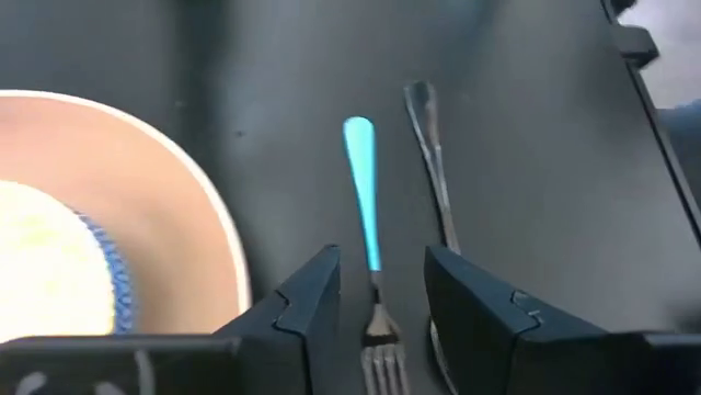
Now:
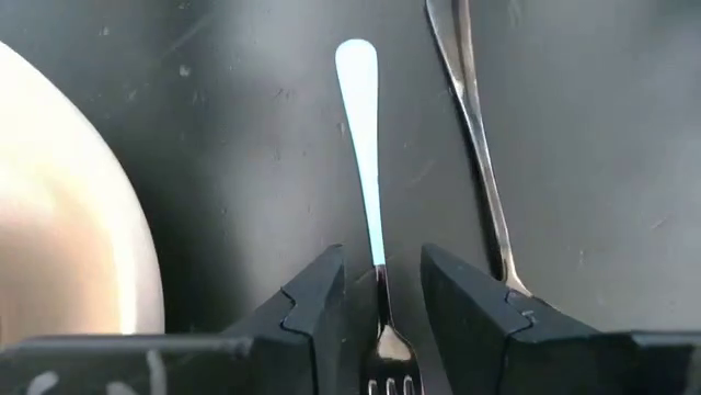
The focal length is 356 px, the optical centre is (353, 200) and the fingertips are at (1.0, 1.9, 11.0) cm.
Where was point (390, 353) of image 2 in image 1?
[383, 333]
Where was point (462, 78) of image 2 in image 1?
[429, 145]
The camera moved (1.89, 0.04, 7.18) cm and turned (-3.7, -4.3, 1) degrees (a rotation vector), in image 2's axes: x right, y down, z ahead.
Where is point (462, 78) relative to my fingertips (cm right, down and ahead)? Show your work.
Same point in image 1: (429, 145)
Lens distortion: small
Corrected for the turn = (429, 145) rotated by (3.7, 4.3, -1) degrees = (457, 118)
Parallax in y = 118 − 78 = 40 px
Pixels from centre = 118 − 200 = -82 px
Depth = (focal length × move down − pixels from centre × move ahead) ÷ parallax = (356 × 0.04 − (-82) × 7.18) ÷ 40 = (14.24 − (-588.76)) ÷ 40 = 603 ÷ 40 = 15.1 cm
Right of the camera = (x − centre x) × depth ÷ focal length = (462 − 353) × 15.1 ÷ 356 = 4.6 cm
Down from the camera = (y − centre y) × depth ÷ focal length = (78 − 200) × 15.1 ÷ 356 = -5.2 cm
Offset = (right, down, depth) − fingertips = (4.6, -5.2, 15.1) − (1.0, 1.9, 11.0) = (3.6, -7.1, 4.1) cm
Between the fingers? no
